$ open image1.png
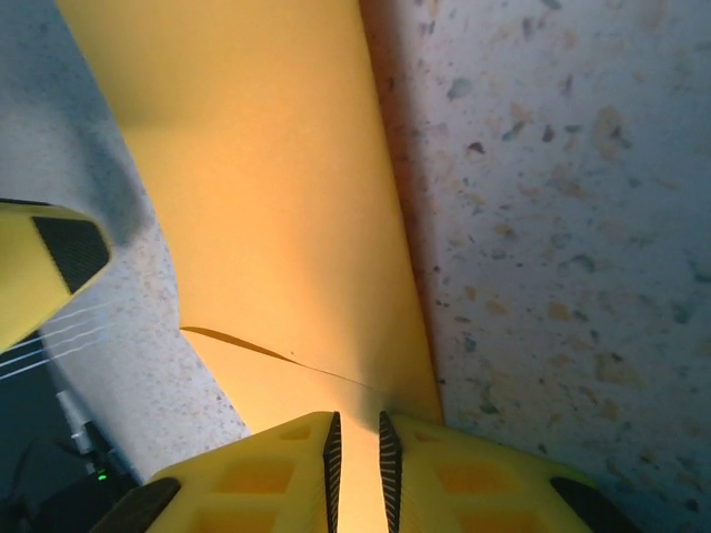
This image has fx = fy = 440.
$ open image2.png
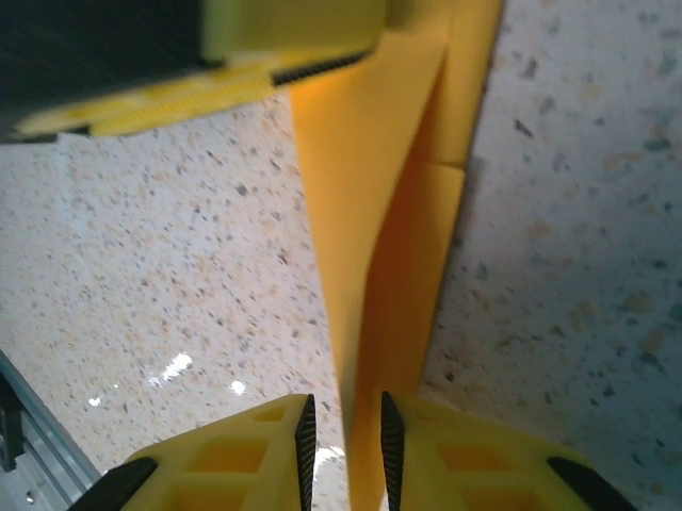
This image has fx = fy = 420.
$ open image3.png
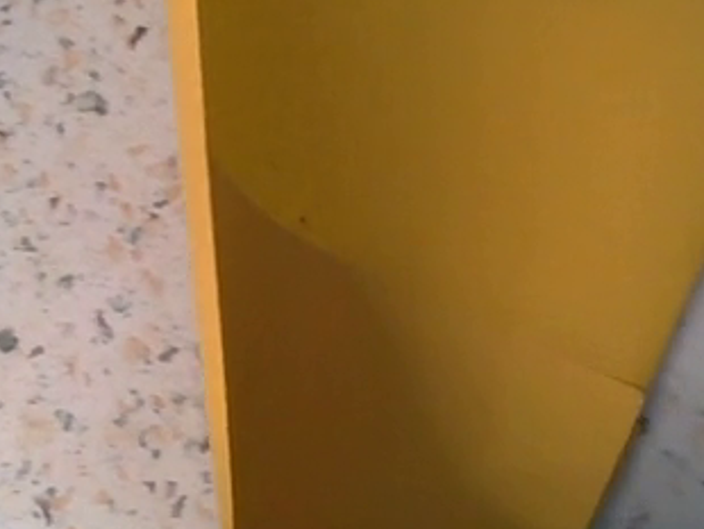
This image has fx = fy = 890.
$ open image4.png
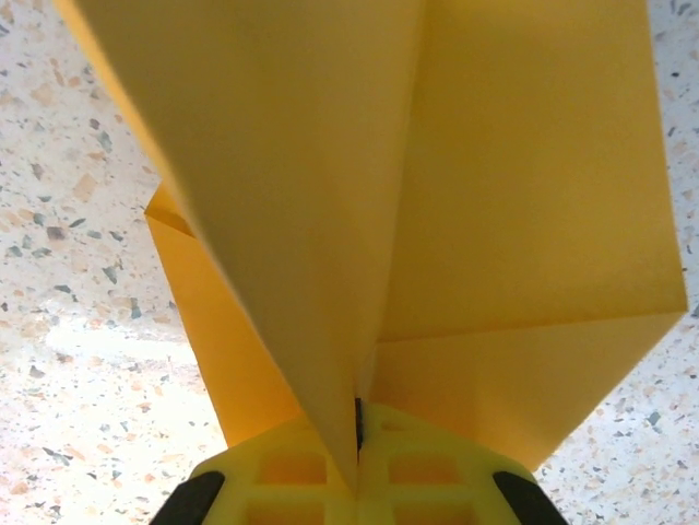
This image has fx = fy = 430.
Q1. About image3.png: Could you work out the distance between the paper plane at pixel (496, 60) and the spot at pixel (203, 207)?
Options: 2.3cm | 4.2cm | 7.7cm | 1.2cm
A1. 4.2cm

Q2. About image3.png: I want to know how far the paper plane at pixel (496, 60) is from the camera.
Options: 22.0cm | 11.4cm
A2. 11.4cm

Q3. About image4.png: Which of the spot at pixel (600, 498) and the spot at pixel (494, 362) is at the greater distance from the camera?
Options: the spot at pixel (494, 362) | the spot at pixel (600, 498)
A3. the spot at pixel (600, 498)

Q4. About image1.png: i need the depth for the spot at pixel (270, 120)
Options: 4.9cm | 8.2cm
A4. 8.2cm

